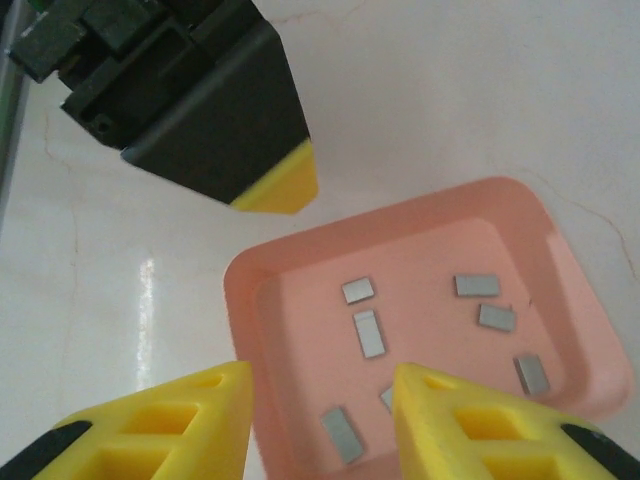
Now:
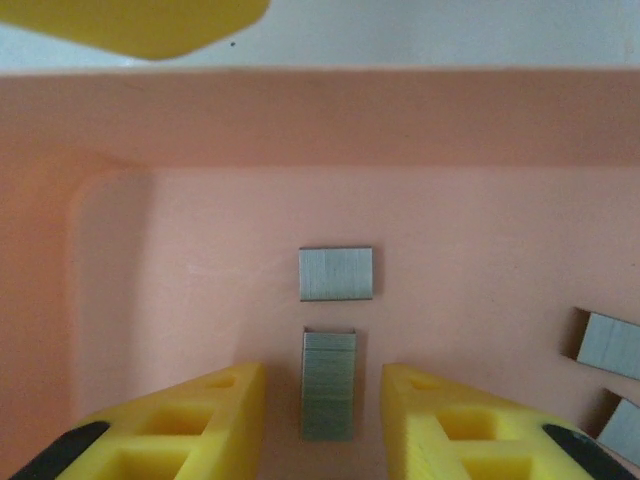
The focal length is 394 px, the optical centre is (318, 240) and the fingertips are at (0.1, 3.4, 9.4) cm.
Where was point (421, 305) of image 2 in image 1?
[393, 293]
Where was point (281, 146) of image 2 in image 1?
[327, 248]
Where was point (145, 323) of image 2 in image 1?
[289, 332]
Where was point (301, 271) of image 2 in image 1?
[345, 293]
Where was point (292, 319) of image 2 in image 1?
[347, 313]
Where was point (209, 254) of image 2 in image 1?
[308, 298]
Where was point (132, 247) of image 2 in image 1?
[277, 304]
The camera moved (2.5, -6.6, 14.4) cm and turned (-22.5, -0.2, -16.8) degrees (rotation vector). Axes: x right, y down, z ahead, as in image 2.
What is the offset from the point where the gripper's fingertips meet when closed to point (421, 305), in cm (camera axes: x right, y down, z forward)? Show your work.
Same point in image 1: (393, 293)
Lens distortion: small
With the camera's turn undone = (393, 293) rotated by (22.5, 0.2, 16.8) degrees = (400, 158)
Parallax in y = 158 - 305 = -147 px
Pixels from centre = 158 - 240 = -82 px
Depth = (focal length * move down - pixels from centre * move ahead) / parallax = (394 * (-6.6) - (-82) * 14.4) / (-147) = (-2600.4 - (-1180.8)) / (-147) = -1419.6 / (-147) = 9.7 cm
Right of the camera = (x - centre x) * depth / focal length = (421 - 318) * 9.7 / 394 = 2.5 cm
Down from the camera = (y - centre y) * depth / focal length = (305 - 240) * 9.7 / 394 = 1.6 cm
From the fingertips = (right, down, depth) - fingertips = (2.5, 1.6, 9.7) - (0.1, 3.4, 9.4) = (2.4, -1.8, 0.3) cm
Would the fingertips close on that exact spot? maybe
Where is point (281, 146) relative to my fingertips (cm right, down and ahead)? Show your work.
Same point in image 1: (327, 248)
Lens distortion: small
With the camera's turn undone = (327, 248) rotated by (22.5, 0.2, 16.8) degrees = (350, 91)
Parallax in x = 350 - 281 = 69 px
Pixels from centre = 350 - 318 = 32 px
Depth = (focal length * move right - pixels from centre * move ahead) / parallax = (394 * 2.5 - 32 * 14.4) / 69 = (985 - 460.8) / 69 = 524.2 / 69 = 7.6 cm
Right of the camera = (x - centre x) * depth / focal length = (281 - 318) * 7.6 / 394 = -0.7 cm
Down from the camera = (y - centre y) * depth / focal length = (146 - 240) * 7.6 / 394 = -1.8 cm
From the fingertips = (right, down, depth) - fingertips = (-0.7, -1.8, 7.6) - (0.1, 3.4, 9.4) = (-0.8, -5.2, -1.8) cm
Would the fingertips close on that exact spot? no
